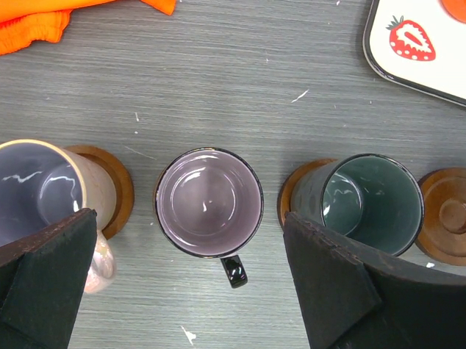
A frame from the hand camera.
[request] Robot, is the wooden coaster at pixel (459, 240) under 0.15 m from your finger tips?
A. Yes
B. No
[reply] B
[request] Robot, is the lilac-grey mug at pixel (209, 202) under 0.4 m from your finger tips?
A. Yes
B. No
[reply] A
